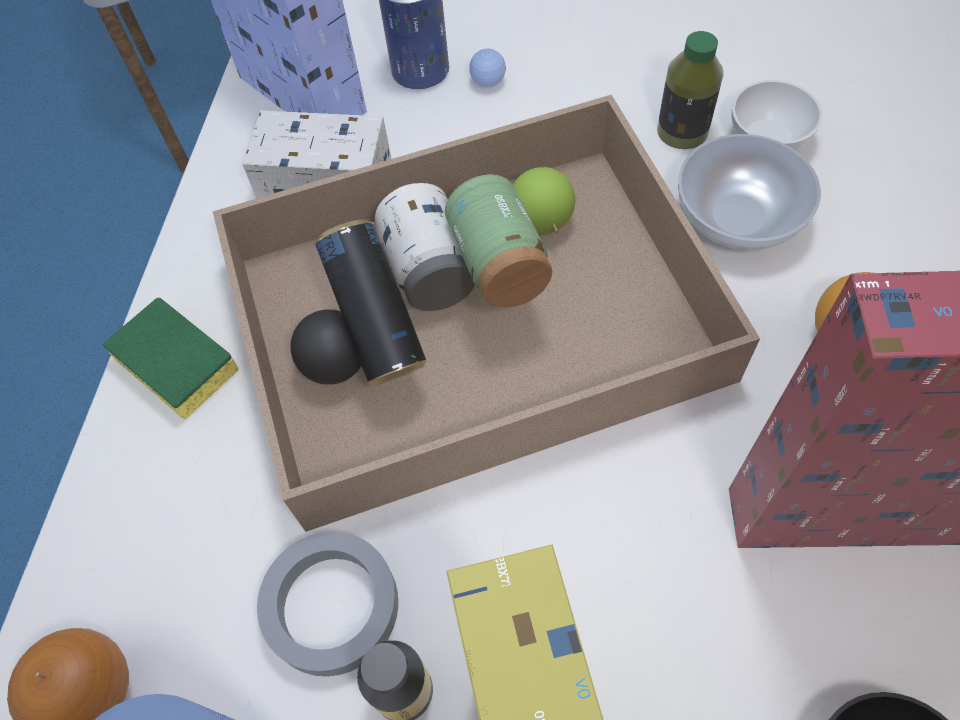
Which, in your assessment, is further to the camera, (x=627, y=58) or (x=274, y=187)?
(x=627, y=58)

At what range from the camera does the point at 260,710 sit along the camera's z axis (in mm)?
640

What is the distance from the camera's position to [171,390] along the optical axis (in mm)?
748

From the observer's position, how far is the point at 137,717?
0.397 meters

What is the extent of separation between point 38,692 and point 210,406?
270 millimetres

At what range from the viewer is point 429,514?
2.329 ft

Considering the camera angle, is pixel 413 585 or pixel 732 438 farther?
pixel 732 438

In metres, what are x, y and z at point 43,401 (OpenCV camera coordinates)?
(-0.834, 0.079, 1.624)

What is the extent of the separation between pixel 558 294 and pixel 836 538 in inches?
12.66

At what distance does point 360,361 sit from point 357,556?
0.160 m

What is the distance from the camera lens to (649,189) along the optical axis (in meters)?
0.801

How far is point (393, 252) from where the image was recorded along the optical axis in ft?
2.546

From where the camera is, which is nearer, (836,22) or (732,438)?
(732,438)

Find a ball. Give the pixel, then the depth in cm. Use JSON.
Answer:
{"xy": [324, 348], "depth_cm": 72.0}

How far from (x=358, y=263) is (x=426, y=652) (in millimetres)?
313

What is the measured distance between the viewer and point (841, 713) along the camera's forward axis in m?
0.587

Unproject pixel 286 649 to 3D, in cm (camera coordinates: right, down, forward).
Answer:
(-14.5, 21.7, 63.8)

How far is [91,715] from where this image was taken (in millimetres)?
594
